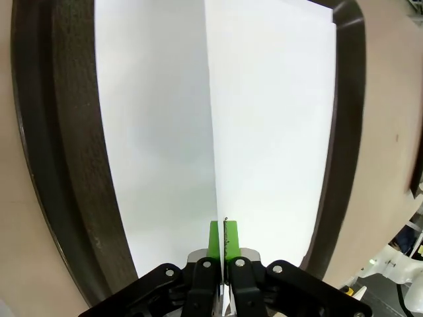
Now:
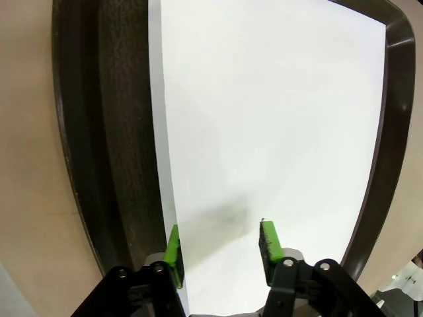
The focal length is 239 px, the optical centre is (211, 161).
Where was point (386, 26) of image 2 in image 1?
[333, 10]
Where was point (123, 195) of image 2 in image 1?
[77, 180]
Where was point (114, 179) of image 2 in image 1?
[68, 165]
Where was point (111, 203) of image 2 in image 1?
[67, 188]
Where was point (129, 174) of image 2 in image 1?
[82, 158]
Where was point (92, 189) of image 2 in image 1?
[48, 175]
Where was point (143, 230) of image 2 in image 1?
[99, 215]
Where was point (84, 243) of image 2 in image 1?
[45, 231]
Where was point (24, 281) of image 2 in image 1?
out of view
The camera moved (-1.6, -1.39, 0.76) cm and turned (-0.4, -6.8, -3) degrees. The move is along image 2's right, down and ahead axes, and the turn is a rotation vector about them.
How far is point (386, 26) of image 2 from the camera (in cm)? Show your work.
In image 1: (333, 10)
Lens distortion: too large to triangulate
Depth ~ 15.6 cm
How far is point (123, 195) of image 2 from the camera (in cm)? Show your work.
In image 1: (77, 180)
Lens distortion: too large to triangulate
Depth ~ 14.0 cm
